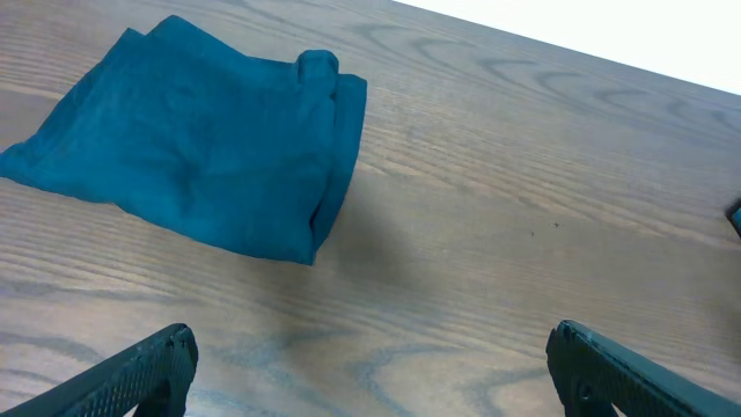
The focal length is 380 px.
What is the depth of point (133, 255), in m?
0.345
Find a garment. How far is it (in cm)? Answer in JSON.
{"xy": [202, 134], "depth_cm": 38.6}
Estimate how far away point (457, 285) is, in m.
0.393
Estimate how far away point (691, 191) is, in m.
0.532
